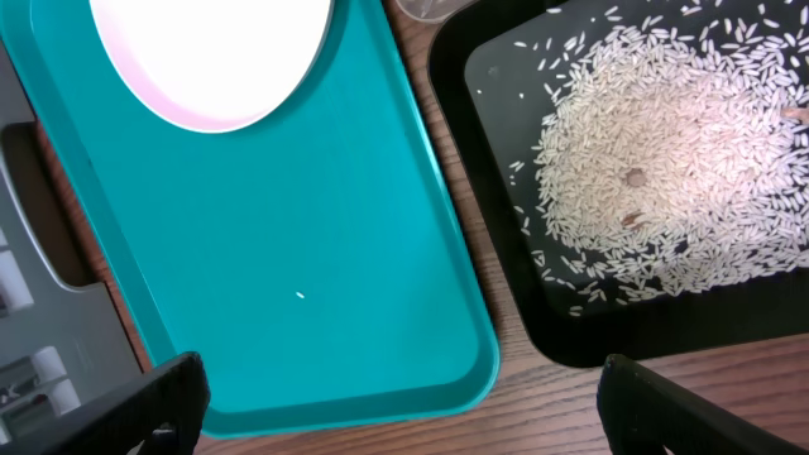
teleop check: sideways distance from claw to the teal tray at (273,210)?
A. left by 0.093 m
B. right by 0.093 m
A
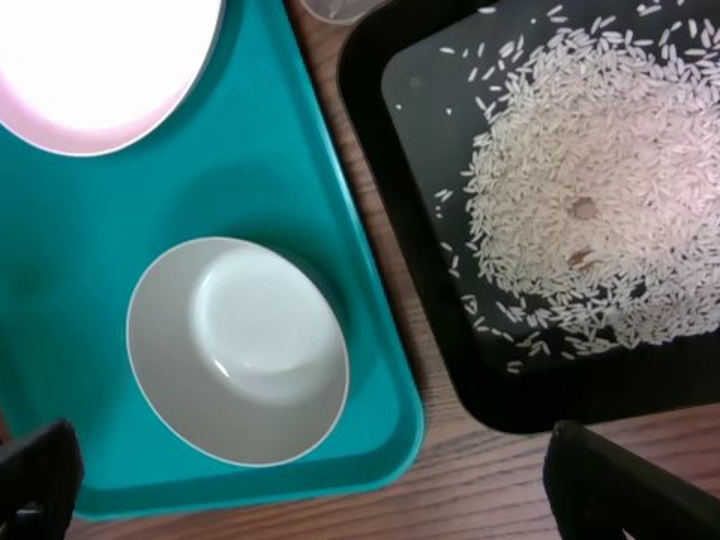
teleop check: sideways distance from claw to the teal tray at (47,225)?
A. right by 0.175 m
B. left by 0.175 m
B
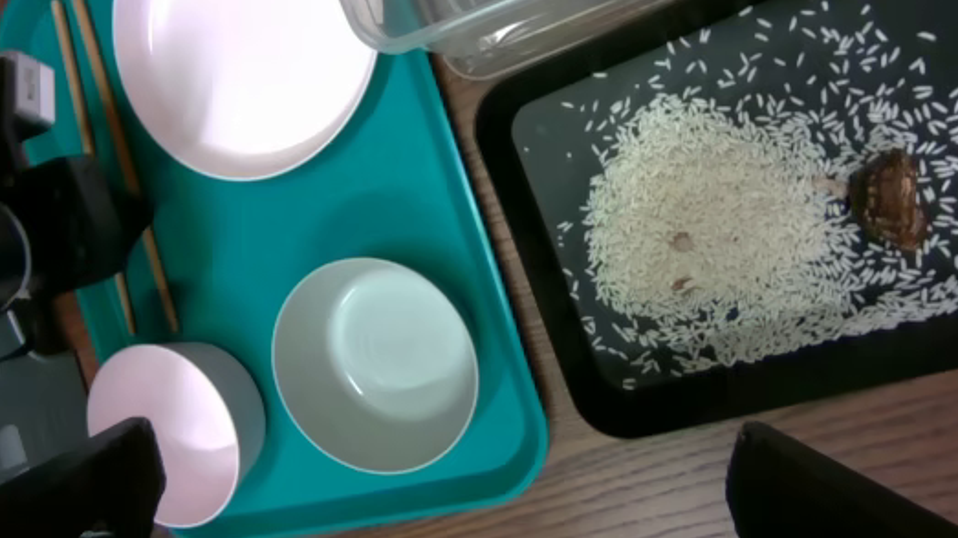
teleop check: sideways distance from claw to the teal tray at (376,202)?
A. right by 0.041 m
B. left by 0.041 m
B
